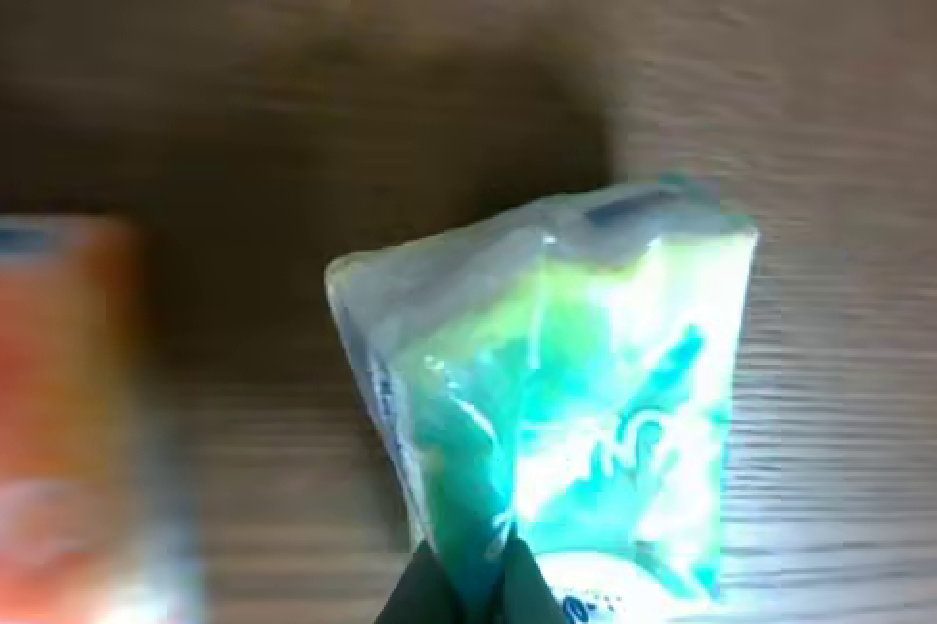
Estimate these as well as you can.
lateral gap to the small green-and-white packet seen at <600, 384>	right 1.8 cm
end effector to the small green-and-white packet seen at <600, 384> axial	0.5 cm
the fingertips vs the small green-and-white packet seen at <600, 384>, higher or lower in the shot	lower
